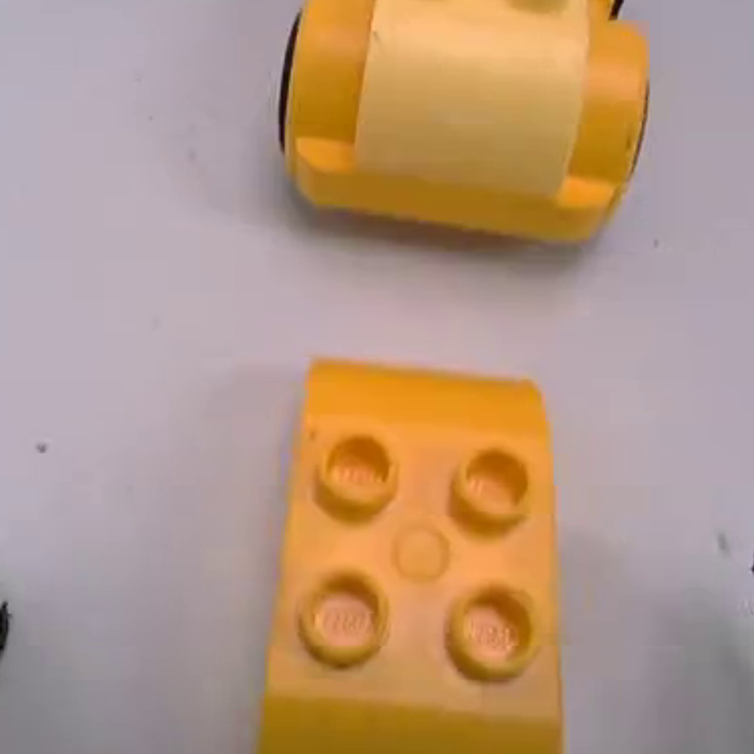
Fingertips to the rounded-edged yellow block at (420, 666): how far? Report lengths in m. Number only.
0.015
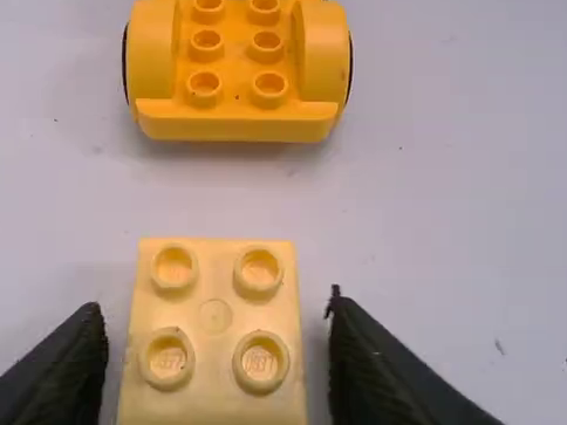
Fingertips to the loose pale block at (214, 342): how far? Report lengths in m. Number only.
0.013
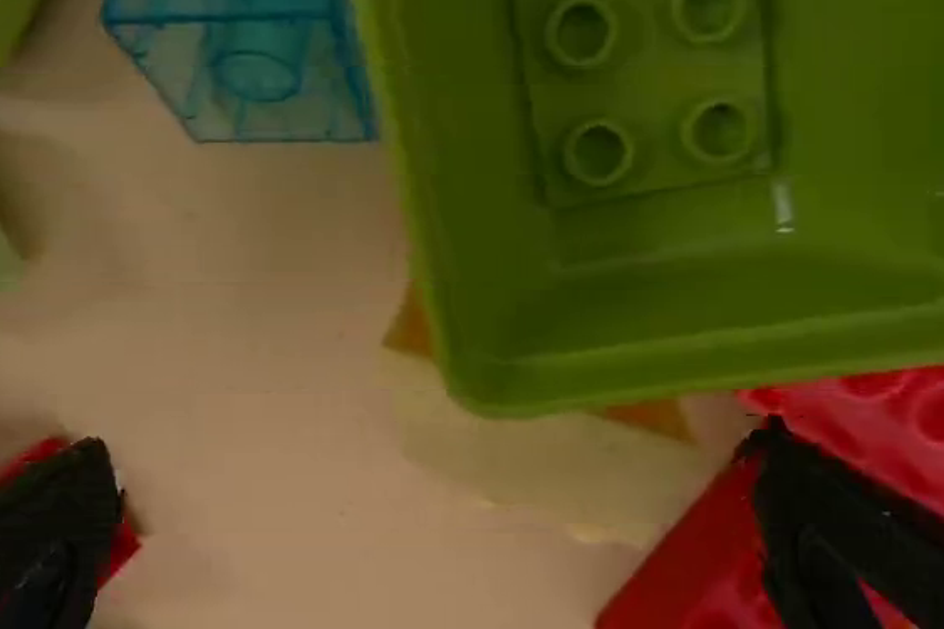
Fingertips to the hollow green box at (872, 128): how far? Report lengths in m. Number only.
0.073
